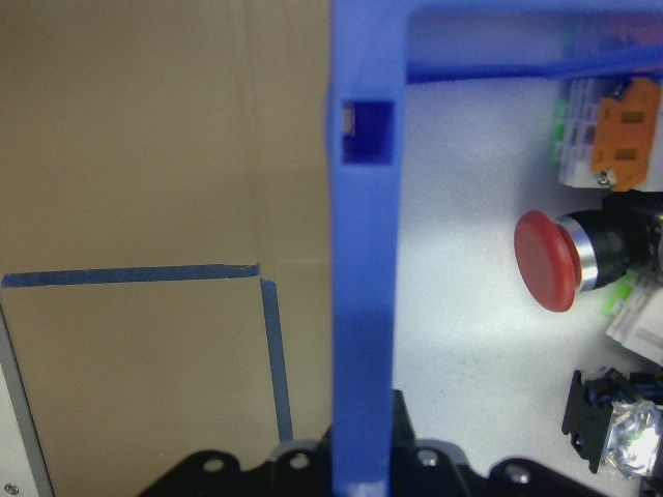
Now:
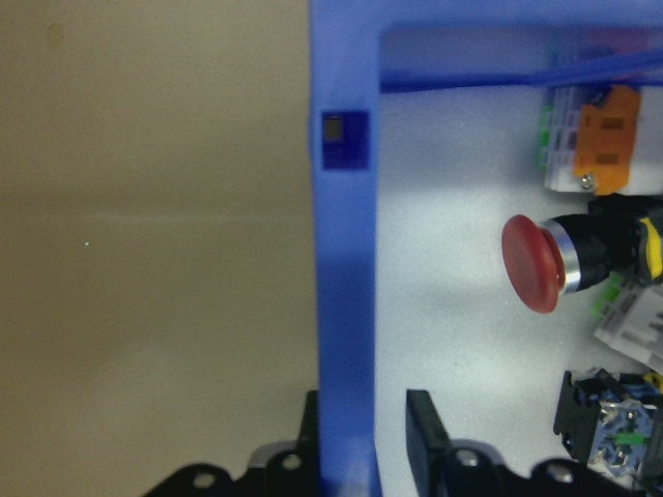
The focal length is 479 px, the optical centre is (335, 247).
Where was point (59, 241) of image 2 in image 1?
out of view
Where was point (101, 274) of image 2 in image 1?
out of view
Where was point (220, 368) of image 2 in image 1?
[94, 21]
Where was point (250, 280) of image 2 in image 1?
out of view
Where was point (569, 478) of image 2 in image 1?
on the gripper
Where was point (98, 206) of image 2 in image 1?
out of view
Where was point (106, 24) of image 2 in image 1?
out of view
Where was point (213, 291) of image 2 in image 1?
out of view
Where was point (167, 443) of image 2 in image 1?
[60, 107]
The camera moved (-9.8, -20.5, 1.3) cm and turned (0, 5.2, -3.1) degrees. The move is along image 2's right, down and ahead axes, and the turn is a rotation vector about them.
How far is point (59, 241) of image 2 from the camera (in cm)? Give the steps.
In image 1: out of view, so can't triangulate
Depth by eye ≈ 23.4 cm
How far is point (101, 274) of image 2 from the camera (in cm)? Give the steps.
In image 1: out of view, so can't triangulate
Depth by eye ≈ 23.9 cm
